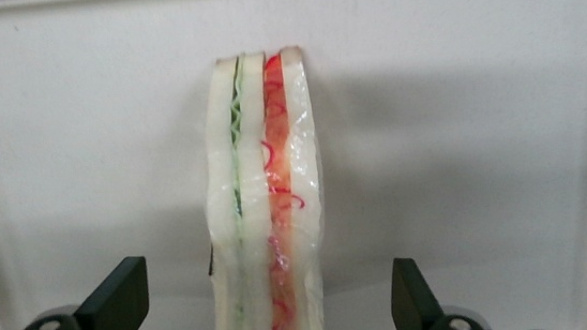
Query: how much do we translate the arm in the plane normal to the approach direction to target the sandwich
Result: 3 mm to the left and 18 mm up
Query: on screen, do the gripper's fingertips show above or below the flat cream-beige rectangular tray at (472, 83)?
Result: below
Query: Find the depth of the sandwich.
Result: 169 mm
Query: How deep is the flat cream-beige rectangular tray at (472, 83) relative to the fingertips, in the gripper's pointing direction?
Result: 78 mm
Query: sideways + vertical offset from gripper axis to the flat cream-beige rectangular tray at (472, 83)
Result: 106 mm to the right and 67 mm up
